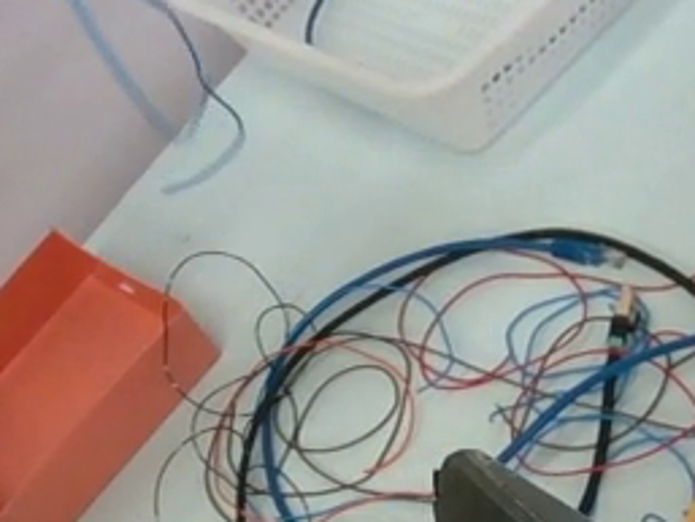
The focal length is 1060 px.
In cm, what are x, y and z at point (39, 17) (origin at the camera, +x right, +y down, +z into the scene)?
(-25.6, -20.1, 86.5)

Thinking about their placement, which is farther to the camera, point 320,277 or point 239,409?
point 320,277

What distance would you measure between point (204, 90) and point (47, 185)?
0.179 m

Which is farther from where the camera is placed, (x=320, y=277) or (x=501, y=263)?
(x=320, y=277)

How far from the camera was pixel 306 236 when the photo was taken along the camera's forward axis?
2.585 ft

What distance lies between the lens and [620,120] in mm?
737

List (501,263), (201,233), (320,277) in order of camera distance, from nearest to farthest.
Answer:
(501,263)
(320,277)
(201,233)

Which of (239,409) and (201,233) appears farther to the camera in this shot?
(201,233)

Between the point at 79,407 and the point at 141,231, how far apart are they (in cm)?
17.3

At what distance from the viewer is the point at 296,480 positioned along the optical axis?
0.655 meters

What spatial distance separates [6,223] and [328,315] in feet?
1.083

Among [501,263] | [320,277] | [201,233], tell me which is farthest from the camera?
[201,233]

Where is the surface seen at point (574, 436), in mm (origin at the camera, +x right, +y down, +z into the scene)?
(123, 98, 598)

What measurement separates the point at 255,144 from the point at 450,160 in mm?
183

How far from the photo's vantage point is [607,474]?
576 millimetres

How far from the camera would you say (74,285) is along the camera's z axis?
33.29 inches

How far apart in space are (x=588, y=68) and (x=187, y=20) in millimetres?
376

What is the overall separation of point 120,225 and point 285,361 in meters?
0.253

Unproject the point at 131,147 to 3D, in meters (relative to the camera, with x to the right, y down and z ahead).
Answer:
(-0.200, -0.104, 0.965)

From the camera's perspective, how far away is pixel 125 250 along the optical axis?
0.869 meters

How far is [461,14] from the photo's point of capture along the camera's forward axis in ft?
2.861

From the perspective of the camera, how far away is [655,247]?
25.96 inches

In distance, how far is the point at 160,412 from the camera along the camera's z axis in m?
0.723
